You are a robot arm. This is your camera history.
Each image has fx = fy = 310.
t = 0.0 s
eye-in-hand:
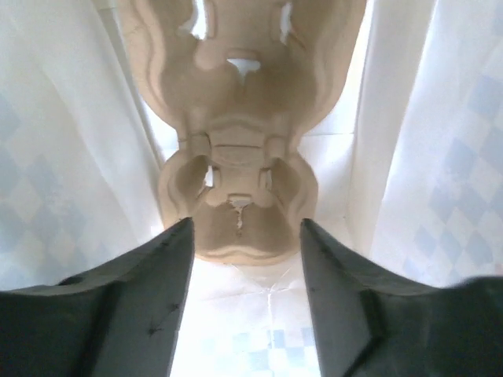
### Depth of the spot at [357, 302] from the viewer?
2.5 in

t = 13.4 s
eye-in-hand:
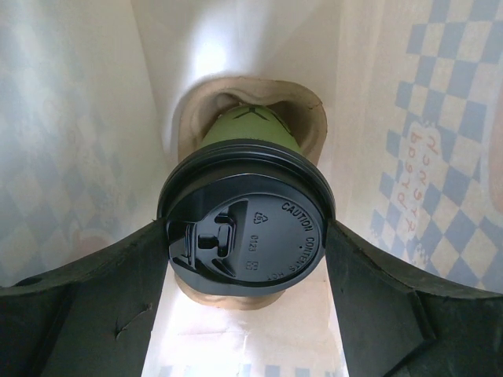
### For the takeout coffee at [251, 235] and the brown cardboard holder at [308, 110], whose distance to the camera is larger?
The brown cardboard holder

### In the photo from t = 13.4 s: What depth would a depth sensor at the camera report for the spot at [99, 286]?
3.2 in

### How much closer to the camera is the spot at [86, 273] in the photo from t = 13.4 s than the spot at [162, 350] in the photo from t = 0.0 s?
0.8 in

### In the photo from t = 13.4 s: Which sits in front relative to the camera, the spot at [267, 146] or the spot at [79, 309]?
The spot at [79, 309]

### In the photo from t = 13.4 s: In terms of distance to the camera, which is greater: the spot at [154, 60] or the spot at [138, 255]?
The spot at [154, 60]

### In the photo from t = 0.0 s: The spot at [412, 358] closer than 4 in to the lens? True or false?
True

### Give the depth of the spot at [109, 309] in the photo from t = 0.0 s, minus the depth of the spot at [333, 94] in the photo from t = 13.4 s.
-6.6 in

